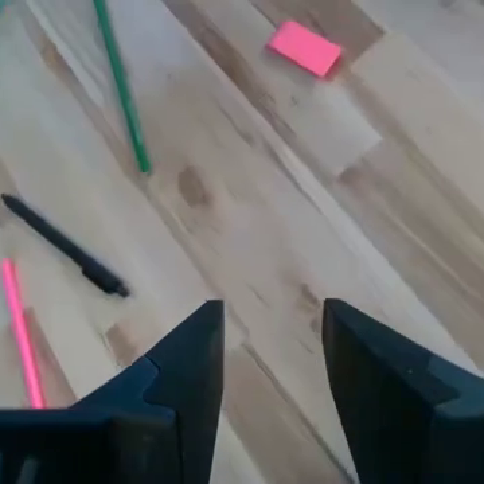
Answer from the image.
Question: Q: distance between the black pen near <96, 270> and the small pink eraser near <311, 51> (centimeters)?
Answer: 20.3 cm

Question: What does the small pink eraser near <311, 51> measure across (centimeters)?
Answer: 2.1 cm

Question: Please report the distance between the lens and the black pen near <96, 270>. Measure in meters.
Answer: 0.303 m

